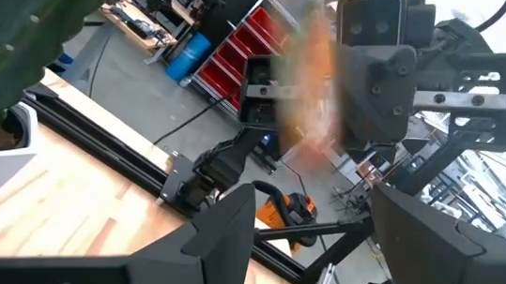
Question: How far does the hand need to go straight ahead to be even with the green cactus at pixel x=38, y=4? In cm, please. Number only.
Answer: 14.7

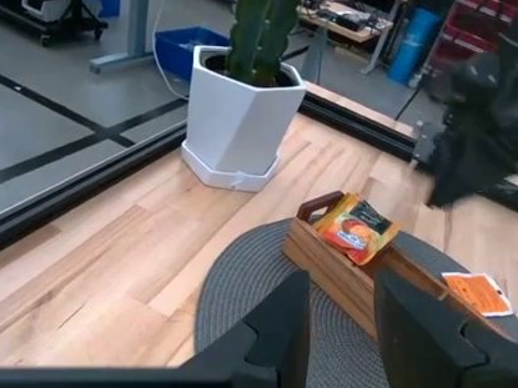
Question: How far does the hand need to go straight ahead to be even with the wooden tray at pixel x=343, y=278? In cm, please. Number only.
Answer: 25.6

